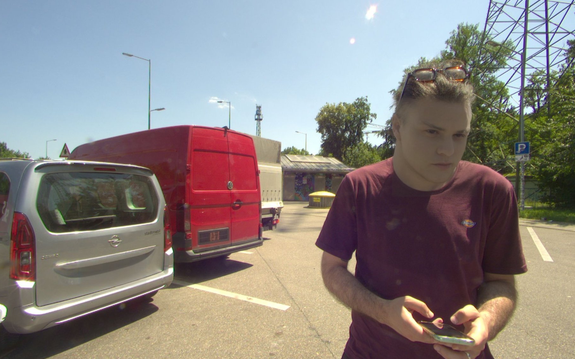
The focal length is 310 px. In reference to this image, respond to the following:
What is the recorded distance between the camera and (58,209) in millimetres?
3042

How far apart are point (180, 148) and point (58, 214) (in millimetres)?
2199

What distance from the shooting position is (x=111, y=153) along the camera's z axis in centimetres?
616

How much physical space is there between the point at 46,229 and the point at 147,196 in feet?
4.04

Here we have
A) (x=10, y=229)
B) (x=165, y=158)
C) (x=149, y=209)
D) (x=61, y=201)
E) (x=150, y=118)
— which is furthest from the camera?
(x=150, y=118)

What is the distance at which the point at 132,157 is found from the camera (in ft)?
18.7

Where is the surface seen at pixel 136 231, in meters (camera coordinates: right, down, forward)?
(-1.79, 0.57, 3.44)

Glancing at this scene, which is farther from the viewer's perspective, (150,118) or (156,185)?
(150,118)

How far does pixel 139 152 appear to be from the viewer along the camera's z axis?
5.56 meters

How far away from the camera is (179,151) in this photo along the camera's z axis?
4953 mm

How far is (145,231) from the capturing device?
355 centimetres

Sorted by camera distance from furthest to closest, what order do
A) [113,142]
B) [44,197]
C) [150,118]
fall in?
[150,118] > [113,142] > [44,197]

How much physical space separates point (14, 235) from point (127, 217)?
3.39 ft

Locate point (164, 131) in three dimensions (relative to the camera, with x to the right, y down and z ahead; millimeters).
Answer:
(-2256, -796, 5288)

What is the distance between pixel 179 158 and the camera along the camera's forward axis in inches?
194

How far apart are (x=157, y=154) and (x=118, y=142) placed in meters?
1.47

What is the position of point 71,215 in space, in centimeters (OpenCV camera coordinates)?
(-223, 34, 301)

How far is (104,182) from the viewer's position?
10.6 feet

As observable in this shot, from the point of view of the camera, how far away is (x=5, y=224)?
2.56 metres

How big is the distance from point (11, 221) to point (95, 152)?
15.0 ft

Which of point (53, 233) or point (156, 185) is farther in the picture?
point (156, 185)

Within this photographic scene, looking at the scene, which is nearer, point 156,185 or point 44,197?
point 44,197

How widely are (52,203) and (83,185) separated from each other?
0.31 metres
